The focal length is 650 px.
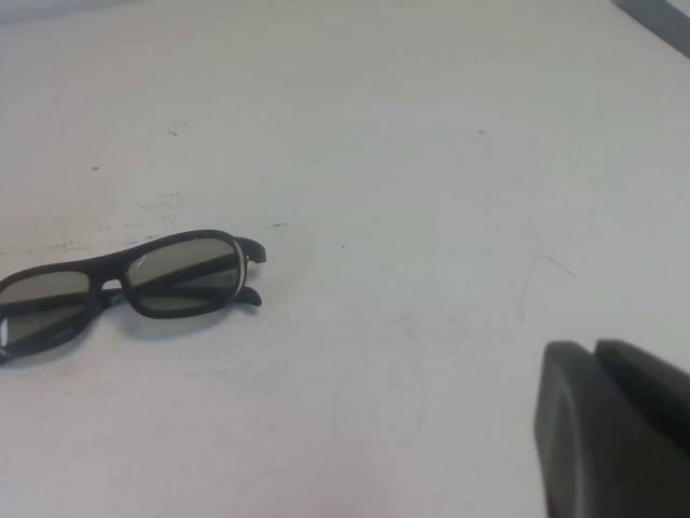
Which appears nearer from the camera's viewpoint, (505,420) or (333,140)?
(505,420)

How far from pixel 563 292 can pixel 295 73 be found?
0.315 meters

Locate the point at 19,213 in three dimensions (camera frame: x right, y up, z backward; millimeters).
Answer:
(-218, 40, -445)

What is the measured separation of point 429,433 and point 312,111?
0.971 feet

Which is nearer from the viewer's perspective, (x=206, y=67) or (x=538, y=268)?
(x=538, y=268)

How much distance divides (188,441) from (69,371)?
8.7cm

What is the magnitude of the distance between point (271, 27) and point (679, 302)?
456 millimetres

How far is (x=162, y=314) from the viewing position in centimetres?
35.0

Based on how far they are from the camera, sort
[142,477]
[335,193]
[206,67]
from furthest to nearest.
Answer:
1. [206,67]
2. [335,193]
3. [142,477]

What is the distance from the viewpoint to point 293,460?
0.280 metres

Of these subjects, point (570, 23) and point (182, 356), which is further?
point (570, 23)

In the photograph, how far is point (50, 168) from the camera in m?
0.480

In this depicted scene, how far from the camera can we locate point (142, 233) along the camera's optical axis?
40.9 centimetres

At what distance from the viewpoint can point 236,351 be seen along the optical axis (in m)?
0.330

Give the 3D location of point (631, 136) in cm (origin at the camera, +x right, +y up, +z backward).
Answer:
(18.7, 8.8, -42.7)

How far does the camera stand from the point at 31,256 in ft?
1.340

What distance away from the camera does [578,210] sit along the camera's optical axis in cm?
38.0

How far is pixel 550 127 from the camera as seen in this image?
1.462 ft

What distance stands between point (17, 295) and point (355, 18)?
1.338 feet

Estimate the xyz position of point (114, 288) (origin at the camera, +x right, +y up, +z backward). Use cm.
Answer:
(-13.0, -0.9, -37.6)

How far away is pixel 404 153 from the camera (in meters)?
0.443

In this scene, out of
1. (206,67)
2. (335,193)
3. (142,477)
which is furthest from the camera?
(206,67)

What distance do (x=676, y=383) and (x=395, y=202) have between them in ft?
1.038
